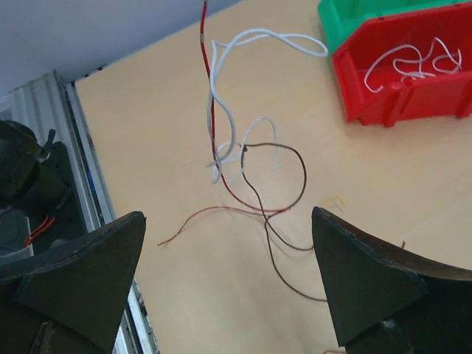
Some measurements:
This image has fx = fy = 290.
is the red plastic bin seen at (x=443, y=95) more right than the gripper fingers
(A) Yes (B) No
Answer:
A
